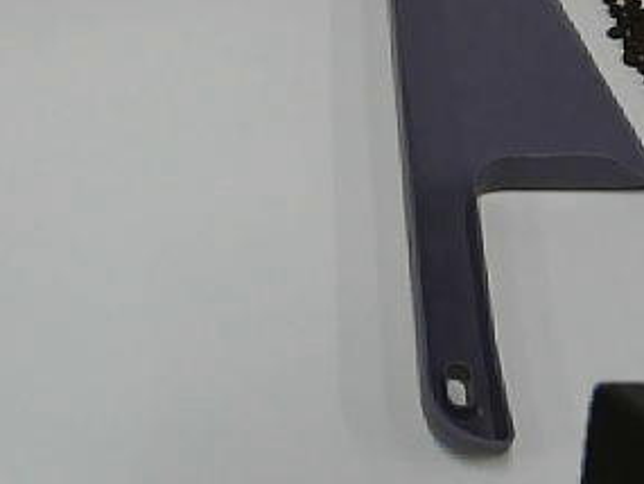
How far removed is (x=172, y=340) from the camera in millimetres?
424

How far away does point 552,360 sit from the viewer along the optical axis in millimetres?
423

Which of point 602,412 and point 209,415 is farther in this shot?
point 209,415

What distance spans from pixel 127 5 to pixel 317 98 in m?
0.115

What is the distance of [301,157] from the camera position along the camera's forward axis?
485mm

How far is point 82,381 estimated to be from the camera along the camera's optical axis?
16.18 inches

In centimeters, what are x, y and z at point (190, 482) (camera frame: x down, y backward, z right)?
(8.3, -38.6, -4.5)

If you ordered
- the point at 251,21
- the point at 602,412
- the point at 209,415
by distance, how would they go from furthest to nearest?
the point at 251,21, the point at 209,415, the point at 602,412

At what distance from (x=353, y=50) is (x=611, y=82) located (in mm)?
118

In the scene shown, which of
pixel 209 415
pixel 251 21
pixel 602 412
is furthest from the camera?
pixel 251 21

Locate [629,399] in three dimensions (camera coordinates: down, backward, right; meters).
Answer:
(0.016, -0.115, 0.030)

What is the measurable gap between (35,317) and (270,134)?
0.134 m

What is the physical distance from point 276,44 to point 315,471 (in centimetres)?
22.5

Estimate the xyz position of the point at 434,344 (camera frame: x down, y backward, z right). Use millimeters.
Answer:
(38, -418, 41)

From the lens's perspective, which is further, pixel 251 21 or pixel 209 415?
pixel 251 21

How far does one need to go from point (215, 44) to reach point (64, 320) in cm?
16.9

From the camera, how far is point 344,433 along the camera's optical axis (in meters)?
0.401

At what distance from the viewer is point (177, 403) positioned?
40.6 cm

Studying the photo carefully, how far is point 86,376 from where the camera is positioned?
41.2 cm

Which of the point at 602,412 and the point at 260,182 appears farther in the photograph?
the point at 260,182

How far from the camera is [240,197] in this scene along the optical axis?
0.469 m

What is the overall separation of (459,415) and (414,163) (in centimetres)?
12.3

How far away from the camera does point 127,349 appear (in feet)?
1.378
